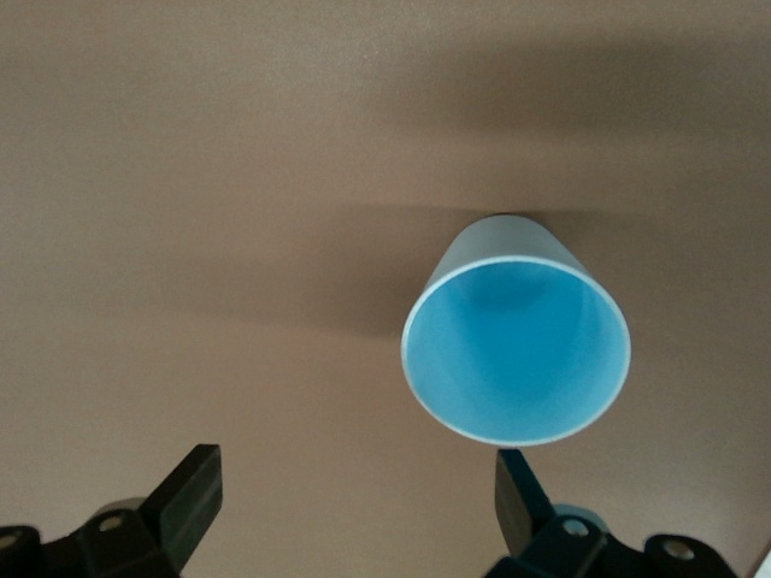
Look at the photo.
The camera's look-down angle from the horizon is 63°.
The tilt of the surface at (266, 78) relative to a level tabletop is 0°.
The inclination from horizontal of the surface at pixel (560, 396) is 83°.
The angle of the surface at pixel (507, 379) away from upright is 9°.
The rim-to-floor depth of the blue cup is 8.1 cm.
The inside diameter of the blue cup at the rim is 7.3 cm.
